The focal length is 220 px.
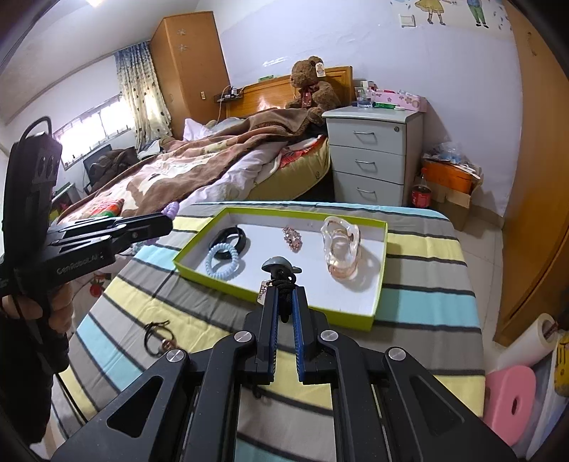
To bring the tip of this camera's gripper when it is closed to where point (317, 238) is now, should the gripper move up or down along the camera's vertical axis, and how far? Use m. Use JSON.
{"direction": "up", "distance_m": 0.037}

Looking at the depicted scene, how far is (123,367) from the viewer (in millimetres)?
193

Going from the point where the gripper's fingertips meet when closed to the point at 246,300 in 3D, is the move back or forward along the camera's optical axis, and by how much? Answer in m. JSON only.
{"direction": "forward", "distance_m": 0.130}

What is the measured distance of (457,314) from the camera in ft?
0.578

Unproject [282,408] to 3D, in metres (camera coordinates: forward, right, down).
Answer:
(0.153, 0.000, 0.152)

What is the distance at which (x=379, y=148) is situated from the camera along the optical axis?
0.821 meters

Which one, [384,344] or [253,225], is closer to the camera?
[384,344]

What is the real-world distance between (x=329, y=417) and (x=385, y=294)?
0.486 ft

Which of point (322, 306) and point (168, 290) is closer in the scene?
point (322, 306)

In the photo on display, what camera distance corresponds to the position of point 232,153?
3.058ft

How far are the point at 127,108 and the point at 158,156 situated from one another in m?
1.150

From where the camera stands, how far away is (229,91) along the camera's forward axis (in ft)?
5.775

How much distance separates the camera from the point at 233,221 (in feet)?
1.310

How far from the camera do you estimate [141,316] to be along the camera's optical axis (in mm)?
260

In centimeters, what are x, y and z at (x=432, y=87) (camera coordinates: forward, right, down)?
(76.7, 81.4, -82.3)

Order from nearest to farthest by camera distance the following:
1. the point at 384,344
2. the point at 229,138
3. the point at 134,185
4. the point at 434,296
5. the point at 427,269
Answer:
1. the point at 384,344
2. the point at 434,296
3. the point at 427,269
4. the point at 134,185
5. the point at 229,138

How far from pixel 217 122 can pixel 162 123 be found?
0.895 metres

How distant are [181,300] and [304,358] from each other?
0.855 ft

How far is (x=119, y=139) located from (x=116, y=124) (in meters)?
0.218

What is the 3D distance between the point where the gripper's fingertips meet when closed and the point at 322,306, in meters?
0.119

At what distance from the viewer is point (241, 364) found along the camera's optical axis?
66 mm

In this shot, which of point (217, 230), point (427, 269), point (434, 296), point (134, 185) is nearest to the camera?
point (434, 296)

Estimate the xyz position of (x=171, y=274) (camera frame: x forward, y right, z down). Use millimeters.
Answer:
(322, -182, 58)

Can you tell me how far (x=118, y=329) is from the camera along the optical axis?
0.243 metres

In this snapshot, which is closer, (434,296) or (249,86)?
(434,296)

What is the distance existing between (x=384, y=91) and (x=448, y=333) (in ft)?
3.961

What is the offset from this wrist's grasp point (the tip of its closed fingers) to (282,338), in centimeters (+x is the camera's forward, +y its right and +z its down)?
(8.3, -0.2, 6.8)
